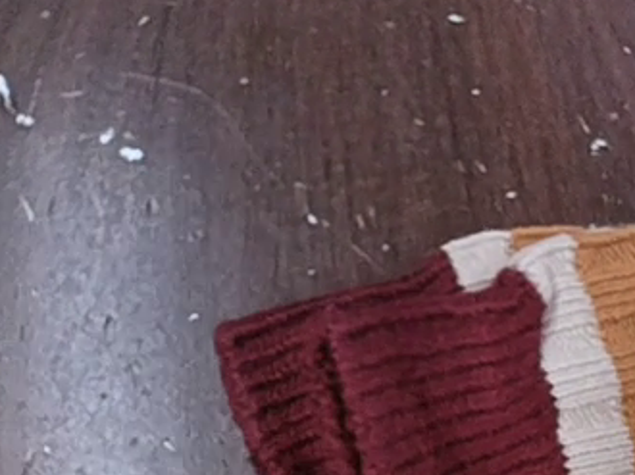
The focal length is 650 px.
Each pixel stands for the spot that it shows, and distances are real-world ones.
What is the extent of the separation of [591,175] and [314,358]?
0.210ft

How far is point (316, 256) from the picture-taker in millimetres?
115

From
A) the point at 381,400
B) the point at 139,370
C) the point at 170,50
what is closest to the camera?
the point at 381,400

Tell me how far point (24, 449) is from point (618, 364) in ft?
0.342

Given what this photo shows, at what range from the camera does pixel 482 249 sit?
4.23 inches

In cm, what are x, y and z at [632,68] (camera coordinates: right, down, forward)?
(6.6, -3.6, 12.4)

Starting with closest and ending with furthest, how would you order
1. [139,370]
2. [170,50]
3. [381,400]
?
1. [381,400]
2. [139,370]
3. [170,50]

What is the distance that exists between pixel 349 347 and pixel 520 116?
0.197 ft

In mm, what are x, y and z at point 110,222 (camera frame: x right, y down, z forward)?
(-39, -3, 120)

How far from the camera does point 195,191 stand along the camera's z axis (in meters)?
0.121

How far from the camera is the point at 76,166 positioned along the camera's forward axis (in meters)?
0.124

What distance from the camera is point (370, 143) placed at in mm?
121

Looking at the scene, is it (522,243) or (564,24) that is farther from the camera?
(564,24)

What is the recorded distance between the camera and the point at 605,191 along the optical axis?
11.5 cm

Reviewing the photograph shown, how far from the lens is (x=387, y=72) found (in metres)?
0.126

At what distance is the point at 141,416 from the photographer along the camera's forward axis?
10.8 centimetres

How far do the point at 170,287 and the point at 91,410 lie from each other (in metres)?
0.026

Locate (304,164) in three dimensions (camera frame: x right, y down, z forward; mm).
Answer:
(-2, -14, 121)

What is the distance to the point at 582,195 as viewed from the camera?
115mm

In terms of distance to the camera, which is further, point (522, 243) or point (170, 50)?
point (170, 50)

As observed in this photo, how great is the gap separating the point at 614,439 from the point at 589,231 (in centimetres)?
3.6

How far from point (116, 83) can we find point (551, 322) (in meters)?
0.096

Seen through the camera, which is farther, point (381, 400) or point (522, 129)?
point (522, 129)
